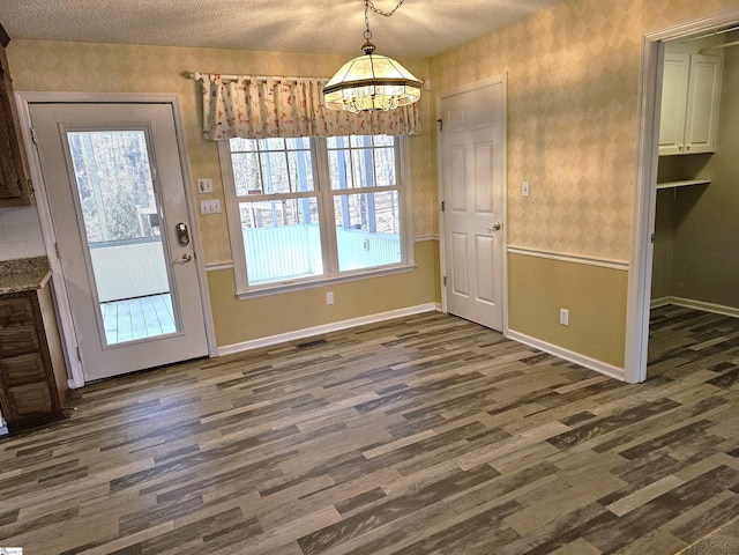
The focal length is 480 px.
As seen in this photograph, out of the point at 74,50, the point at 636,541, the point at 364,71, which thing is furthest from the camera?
the point at 74,50

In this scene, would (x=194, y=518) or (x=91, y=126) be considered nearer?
(x=194, y=518)

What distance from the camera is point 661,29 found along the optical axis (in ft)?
8.68

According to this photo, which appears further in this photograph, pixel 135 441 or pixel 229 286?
pixel 229 286

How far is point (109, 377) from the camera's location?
12.4 ft

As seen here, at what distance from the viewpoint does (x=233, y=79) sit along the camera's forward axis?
3.73 metres

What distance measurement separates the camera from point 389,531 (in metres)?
1.99

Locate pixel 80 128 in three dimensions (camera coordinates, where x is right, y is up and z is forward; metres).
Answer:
(-2.04, 1.05, 3.42)

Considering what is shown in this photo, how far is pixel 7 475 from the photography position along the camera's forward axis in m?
2.55

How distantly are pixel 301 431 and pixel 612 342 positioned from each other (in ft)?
6.95

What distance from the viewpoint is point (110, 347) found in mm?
3732

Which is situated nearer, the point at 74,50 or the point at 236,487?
the point at 236,487

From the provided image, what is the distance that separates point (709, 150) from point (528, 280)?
213 cm

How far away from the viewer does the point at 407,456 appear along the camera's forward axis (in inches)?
98.2

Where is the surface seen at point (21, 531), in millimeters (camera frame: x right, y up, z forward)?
(-1530, -1114, 2127)

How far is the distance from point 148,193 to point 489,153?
2715 mm

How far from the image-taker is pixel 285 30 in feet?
11.0

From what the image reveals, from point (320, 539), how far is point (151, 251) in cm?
263

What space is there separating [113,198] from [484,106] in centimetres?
297

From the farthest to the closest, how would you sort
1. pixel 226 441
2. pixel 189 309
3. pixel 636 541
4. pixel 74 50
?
pixel 189 309 → pixel 74 50 → pixel 226 441 → pixel 636 541

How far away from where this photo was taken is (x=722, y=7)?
2.38m

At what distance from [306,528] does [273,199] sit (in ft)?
8.97

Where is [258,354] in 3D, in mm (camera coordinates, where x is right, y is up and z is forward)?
(-939, -647, 4078)
